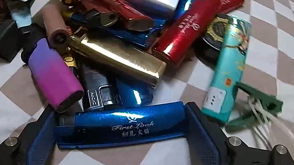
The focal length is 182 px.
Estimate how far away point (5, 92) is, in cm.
11.9
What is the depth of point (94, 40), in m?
0.129
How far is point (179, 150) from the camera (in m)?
0.096
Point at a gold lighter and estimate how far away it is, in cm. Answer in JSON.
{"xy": [118, 60], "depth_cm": 12.0}
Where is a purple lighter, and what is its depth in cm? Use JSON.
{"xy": [56, 75], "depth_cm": 10.5}
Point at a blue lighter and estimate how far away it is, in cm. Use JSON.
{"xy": [121, 128], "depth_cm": 9.8}
